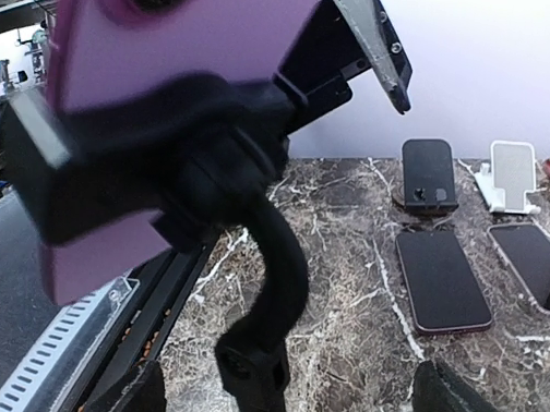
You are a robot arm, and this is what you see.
[request] How much further away from here is the surface at <404, 32> than the surface at <132, 342>?
[A] 1.172 meters [B] 0.565 meters [C] 0.272 meters
[reply] [C] 0.272 meters
[request] How much further away from here is the surface at <313, 302> than the surface at <385, 403>?
[A] 0.177 meters [B] 0.104 meters
[reply] [B] 0.104 meters
[request] How much further away from here is the surface at <354, 169> than the surface at <462, 194>?
[A] 0.229 meters [B] 0.108 meters [C] 0.051 meters
[reply] [B] 0.108 meters
[request] At what distance from the camera does the surface at <526, 112> appear?
[A] 0.086 meters [B] 0.590 meters [C] 0.310 meters [D] 0.163 meters
[reply] [B] 0.590 meters
[request] distance the surface at <404, 32> and the surface at <313, 302>
[A] 0.294 meters [B] 0.491 meters [C] 0.819 meters [D] 0.176 meters
[reply] [B] 0.491 meters
[request] How far from the surface at <354, 169> is the surface at <462, 194>?
[A] 0.180 meters [B] 0.109 meters [C] 0.065 meters
[reply] [A] 0.180 meters
[request] Give the 3D distance separating the surface at <132, 342> and the surface at <385, 403>.
[A] 0.213 meters [B] 0.432 meters
[reply] [A] 0.213 meters
